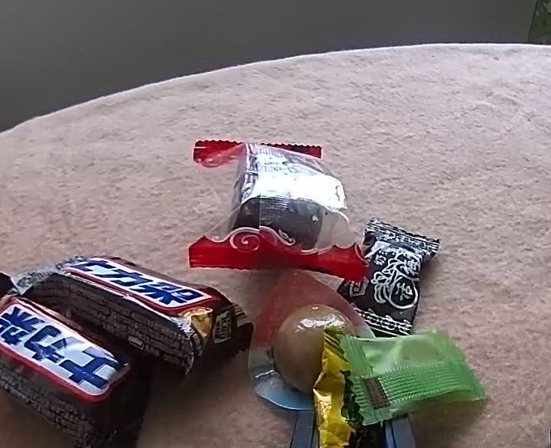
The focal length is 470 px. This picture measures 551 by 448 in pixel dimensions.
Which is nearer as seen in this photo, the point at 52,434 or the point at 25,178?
the point at 52,434

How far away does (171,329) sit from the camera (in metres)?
0.121

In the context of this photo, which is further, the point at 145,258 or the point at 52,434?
the point at 145,258

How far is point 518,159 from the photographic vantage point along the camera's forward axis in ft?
0.713

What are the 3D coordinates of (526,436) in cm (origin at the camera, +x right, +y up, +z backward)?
(7.1, -6.0, -11.1)

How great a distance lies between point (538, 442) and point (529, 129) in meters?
0.190

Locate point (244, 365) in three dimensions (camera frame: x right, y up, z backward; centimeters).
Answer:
(-1.0, -4.3, -13.9)

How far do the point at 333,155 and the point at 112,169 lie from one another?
10.8 centimetres

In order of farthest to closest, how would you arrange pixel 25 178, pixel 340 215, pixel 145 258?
pixel 25 178, pixel 145 258, pixel 340 215

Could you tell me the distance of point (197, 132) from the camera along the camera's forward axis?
244mm

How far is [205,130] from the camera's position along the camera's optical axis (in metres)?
0.244

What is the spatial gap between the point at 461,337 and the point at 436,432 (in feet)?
0.119

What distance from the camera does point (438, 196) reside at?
0.196m

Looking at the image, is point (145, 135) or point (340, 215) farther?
point (145, 135)

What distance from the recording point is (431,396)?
11.1 centimetres

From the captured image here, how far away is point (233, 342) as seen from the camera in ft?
0.463

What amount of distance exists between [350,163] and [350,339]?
0.374 ft

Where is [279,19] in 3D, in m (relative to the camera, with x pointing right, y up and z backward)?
(-0.004, 0.325, -0.700)

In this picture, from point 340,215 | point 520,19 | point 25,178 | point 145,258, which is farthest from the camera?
point 520,19

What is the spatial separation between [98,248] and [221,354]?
0.257ft

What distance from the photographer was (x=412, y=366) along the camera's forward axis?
11.7cm

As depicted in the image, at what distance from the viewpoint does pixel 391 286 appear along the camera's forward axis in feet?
0.494

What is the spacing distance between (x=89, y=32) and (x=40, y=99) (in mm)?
129
